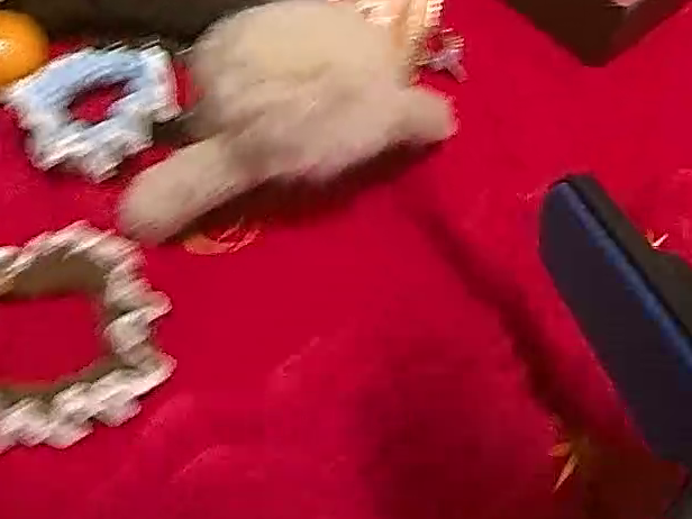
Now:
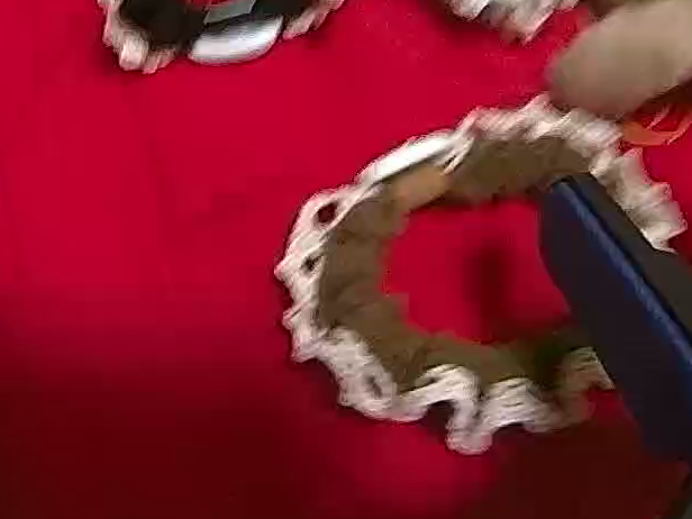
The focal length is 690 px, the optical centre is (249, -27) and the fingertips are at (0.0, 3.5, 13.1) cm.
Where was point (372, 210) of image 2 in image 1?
out of view
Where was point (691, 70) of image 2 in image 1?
[215, 196]
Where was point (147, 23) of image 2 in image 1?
out of view
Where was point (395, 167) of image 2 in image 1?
out of view
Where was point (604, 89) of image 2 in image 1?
[146, 215]
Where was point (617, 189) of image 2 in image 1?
[108, 288]
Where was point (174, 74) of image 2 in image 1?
out of view
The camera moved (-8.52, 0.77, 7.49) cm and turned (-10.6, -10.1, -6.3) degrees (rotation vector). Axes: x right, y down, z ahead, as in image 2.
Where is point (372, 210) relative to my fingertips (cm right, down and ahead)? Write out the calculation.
Match in image 1: out of view, so can't triangulate
Depth ≈ 12.3 cm
Right of the camera ≈ 2.3 cm
Down from the camera ≈ 4.5 cm
From the fingertips = (right, down, depth) - fingertips = (2.3, 4.5, 12.3) - (0.0, 3.5, 13.1) = (2.3, 1.0, -0.8) cm
Between the fingers? maybe
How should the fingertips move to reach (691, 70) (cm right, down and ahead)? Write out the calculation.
Match in image 1: (215, 196)
Lens distortion: too large to triangulate
Depth ≈ 14.1 cm
Right of the camera ≈ 10.7 cm
Down from the camera ≈ 2.3 cm
From the fingertips = (right, down, depth) - fingertips = (10.7, 2.3, 14.1) - (0.0, 3.5, 13.1) = (10.7, -1.2, 1.0) cm
Between the fingers? no
